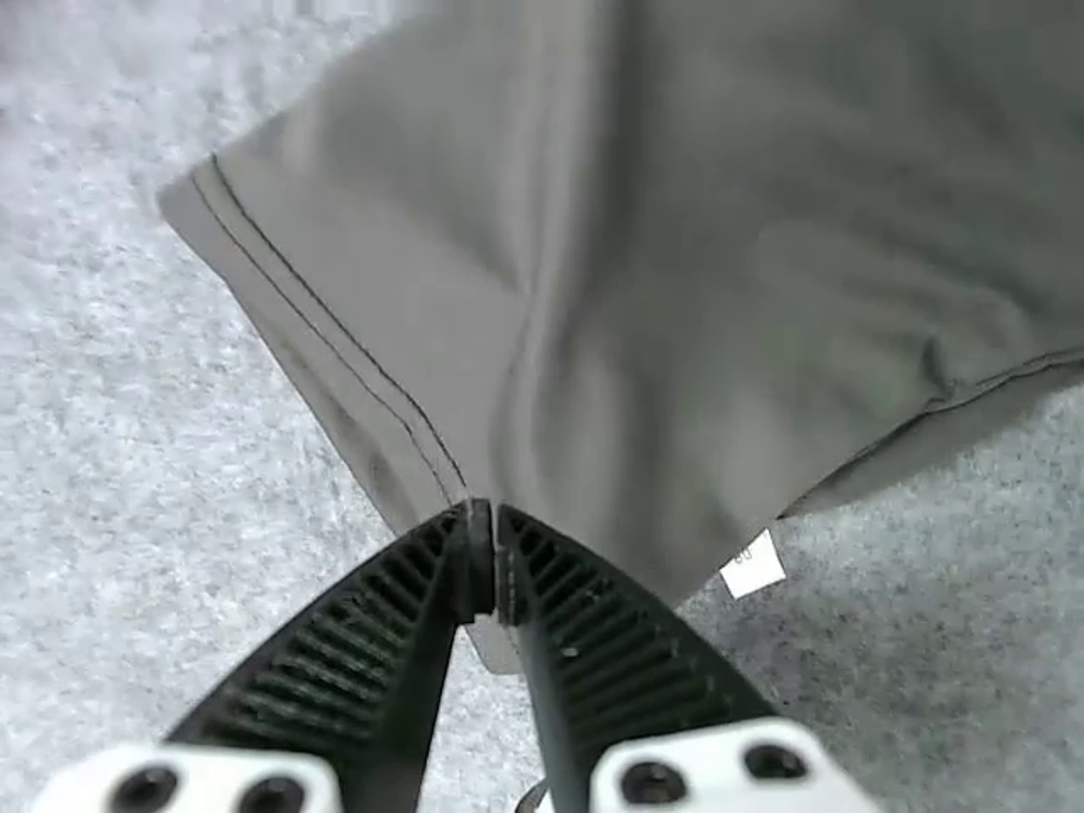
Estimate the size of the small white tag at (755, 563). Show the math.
True span: about 1.6 cm
Edge pixels: (724, 577), (776, 554)
Span in pixels = sqrt((776 - 724)^2 + (577 - 554)^2) = 57 px
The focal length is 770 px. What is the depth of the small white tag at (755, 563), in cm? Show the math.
Depth = focal length * true span / span in pixels = 770 * 1.6 / 57 = 21.6 cm
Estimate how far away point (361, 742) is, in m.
0.080
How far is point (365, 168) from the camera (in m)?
0.200
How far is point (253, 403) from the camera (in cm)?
21.7
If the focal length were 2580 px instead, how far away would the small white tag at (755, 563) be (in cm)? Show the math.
Depth = focal length * true span / span in pixels = 2580 * 1.6 / 57 = 72.4 cm
